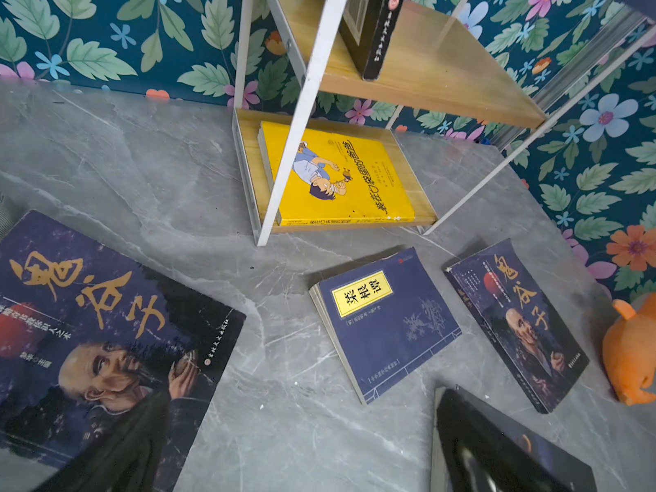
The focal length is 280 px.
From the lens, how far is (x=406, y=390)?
0.33 metres

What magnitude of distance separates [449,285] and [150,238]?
0.42m

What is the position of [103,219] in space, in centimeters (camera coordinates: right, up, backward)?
(-24.4, 2.7, -27.8)

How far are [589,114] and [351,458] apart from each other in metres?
0.84

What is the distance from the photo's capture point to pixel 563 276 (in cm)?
58.9

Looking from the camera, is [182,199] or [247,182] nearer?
[182,199]

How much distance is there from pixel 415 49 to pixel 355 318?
0.880 ft

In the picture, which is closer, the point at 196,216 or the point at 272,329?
the point at 272,329

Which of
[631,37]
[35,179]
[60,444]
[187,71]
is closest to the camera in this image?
[60,444]

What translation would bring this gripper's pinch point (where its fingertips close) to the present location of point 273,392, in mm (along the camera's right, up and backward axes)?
(-46, -84, -174)

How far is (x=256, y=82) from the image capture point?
18.04 inches

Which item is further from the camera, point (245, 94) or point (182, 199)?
point (245, 94)

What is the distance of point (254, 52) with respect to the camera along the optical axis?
42.2 cm

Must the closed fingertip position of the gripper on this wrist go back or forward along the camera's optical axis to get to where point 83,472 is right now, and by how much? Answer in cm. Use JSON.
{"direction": "back", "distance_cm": 4.0}

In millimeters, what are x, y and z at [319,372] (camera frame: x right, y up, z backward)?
(-11, -128, -296)

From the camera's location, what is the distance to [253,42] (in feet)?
1.35

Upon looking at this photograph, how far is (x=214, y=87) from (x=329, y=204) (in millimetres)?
283

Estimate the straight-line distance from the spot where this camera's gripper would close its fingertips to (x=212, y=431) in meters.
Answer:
0.20

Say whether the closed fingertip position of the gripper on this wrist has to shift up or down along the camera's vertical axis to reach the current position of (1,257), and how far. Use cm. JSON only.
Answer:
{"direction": "up", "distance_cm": 4.3}

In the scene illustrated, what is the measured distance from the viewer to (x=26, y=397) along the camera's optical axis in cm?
18.2

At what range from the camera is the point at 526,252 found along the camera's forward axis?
580 mm

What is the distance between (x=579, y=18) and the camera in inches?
23.30

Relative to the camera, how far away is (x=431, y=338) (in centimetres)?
37.0

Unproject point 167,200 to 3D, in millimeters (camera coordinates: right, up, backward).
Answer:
(-196, 52, -319)

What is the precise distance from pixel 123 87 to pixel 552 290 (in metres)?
0.80

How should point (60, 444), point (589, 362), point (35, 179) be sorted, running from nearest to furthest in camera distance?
point (60, 444)
point (35, 179)
point (589, 362)

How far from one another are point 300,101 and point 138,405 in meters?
0.18
